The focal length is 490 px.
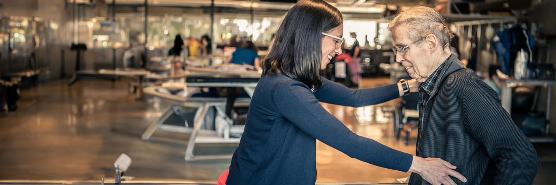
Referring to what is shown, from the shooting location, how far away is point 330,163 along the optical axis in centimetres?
487

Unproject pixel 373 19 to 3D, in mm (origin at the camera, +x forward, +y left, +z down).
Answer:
(19831, -3905, -2973)

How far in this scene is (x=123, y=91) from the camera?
491 inches

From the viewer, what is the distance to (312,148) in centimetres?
154

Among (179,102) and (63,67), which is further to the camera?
(63,67)

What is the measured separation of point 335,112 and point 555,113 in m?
3.48

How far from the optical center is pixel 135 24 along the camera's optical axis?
59.0 ft

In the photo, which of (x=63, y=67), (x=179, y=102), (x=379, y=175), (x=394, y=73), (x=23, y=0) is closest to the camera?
(x=379, y=175)

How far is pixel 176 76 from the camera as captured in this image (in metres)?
5.69

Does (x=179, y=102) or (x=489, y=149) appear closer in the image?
(x=489, y=149)

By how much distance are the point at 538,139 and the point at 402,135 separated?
1.62m

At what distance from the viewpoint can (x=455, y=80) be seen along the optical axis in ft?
4.78

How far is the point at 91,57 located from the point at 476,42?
1333cm

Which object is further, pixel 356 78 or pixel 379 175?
pixel 356 78

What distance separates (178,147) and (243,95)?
0.99 m

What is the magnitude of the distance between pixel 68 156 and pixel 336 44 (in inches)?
170

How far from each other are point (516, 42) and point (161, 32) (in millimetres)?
14625

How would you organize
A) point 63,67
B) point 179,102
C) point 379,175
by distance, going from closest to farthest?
point 379,175 < point 179,102 < point 63,67

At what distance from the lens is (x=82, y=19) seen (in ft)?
55.0

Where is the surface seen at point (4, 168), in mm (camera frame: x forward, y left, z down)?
(4539, 2572, 719)

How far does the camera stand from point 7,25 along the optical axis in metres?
11.2

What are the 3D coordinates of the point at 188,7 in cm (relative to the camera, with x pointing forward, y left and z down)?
(1841, 339, -325)

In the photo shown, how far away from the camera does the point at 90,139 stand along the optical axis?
6.05 m
